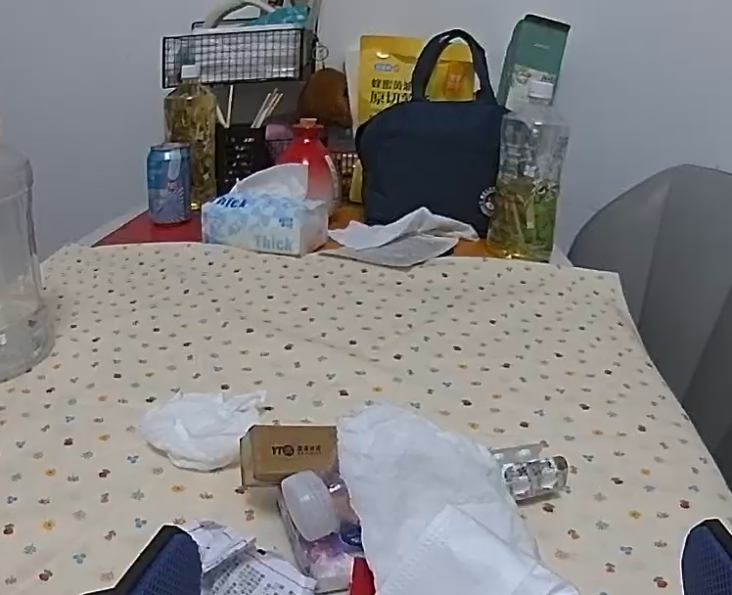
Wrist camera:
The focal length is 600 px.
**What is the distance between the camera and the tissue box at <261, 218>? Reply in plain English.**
Roughly 27.6 inches from the viewpoint.

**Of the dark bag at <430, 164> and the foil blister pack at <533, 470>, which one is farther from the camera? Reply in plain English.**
The farther one is the dark bag.

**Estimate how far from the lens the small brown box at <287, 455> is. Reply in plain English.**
11.4 inches or so.

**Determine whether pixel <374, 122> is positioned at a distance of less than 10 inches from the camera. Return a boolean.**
False

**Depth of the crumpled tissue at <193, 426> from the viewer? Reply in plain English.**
I'd estimate 13.9 inches.

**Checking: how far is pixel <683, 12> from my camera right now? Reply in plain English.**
Around 39.0 inches.

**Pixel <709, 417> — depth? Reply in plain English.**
27.8 inches.

